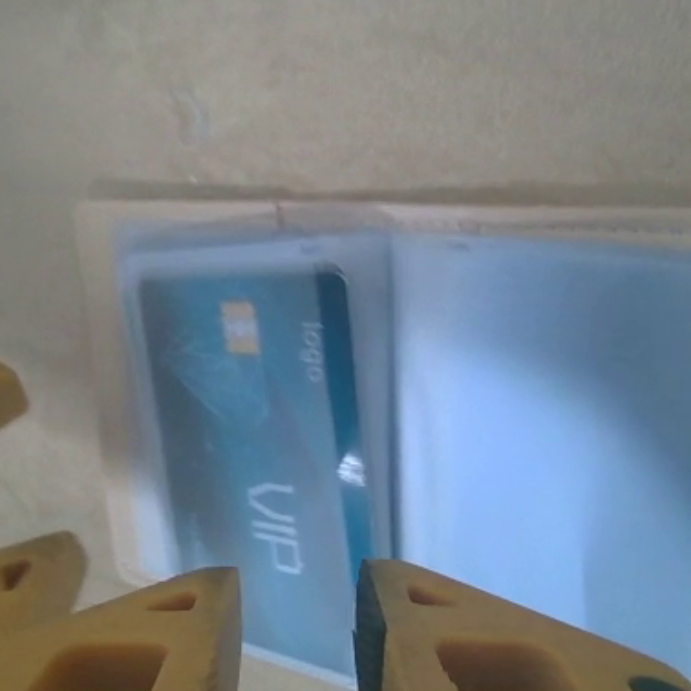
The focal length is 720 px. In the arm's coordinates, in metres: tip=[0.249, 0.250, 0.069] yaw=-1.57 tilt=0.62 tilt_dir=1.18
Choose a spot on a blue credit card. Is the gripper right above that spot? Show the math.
Blue credit card: at (253, 372)
Going straight down, the gripper lands at: (458, 459)
Error right in the image ≈ -0.043 m
Error up in the image ≈ 0.012 m
Image right, in the arm's axes = (cos(yaw), sin(yaw)) = (cos(-1.57), sin(-1.57)) = (0.001, -1.000)
Image up, in the arm's axes = (-sin(yaw), cos(yaw)) = (1.000, 0.001)
Move = error right × image right + error up × image up = -0.043 × (0.001, -1.000) + 0.012 × (1.000, 0.001) = (0.012, 0.043) m
Goal = tip + move = (0.249, 0.250) + (0.012, 0.043) = (0.261, 0.293) m
Distance to move = √(0.012² + 0.043²) = 0.045 m
Lined up (within 0.02 m)? 0.045 ≥ 0.02, so no
